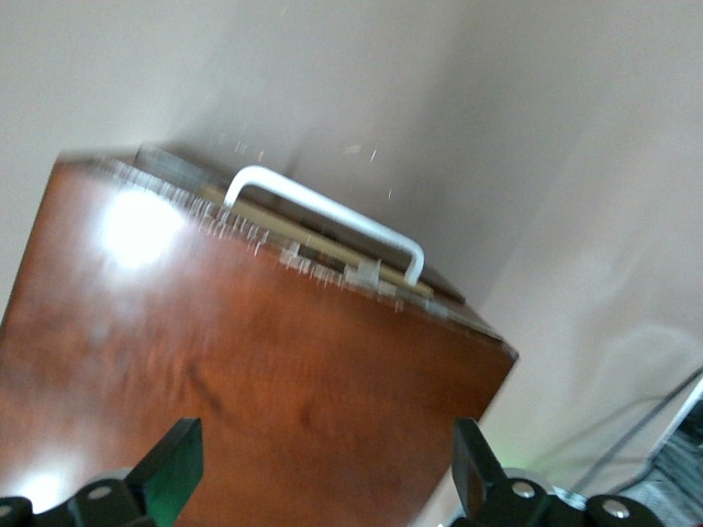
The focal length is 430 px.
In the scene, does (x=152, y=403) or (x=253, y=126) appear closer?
(x=152, y=403)

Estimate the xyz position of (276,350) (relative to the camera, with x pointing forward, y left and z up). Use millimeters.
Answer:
(299, 55, -58)

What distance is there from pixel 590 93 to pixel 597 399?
42.9cm

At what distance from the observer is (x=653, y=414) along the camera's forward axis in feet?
2.146

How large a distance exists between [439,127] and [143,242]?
343 millimetres

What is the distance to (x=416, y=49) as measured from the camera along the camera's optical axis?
451 mm

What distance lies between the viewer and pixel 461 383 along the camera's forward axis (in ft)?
1.091

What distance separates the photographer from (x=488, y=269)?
0.538m

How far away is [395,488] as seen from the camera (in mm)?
352

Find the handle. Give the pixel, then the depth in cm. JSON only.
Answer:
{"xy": [339, 213], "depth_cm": 33.2}

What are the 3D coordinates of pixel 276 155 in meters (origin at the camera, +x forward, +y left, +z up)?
(0.460, 0.085, 0.122)

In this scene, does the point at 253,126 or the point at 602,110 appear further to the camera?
the point at 602,110

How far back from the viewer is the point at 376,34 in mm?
441

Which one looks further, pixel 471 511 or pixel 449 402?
pixel 449 402

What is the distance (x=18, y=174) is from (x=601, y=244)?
0.679m

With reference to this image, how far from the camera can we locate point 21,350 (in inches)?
10.73

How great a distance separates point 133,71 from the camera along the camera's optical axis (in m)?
0.417

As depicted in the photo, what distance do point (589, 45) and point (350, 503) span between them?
0.536 metres
